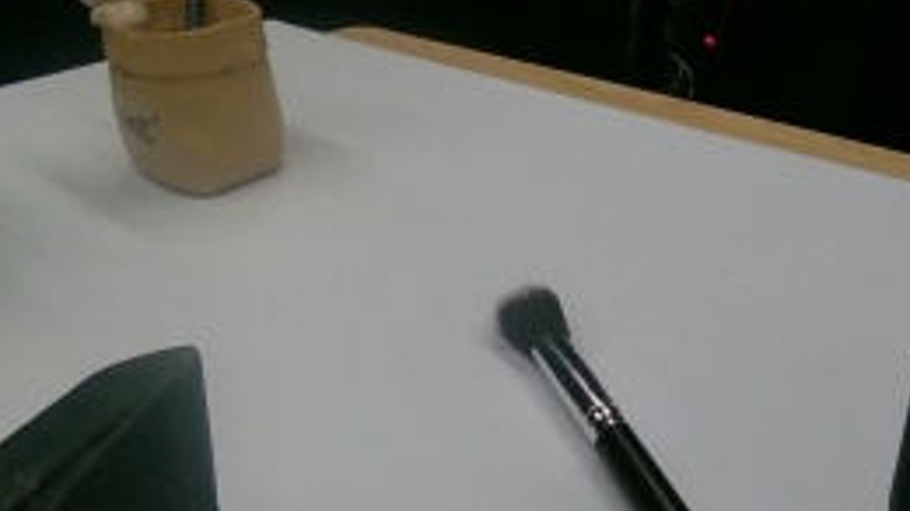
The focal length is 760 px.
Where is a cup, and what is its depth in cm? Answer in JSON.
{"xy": [194, 99], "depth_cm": 34.0}
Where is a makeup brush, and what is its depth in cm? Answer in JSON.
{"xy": [530, 309], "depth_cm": 25.6}
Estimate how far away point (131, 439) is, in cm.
7.4
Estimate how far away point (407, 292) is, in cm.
29.6
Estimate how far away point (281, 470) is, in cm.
21.9
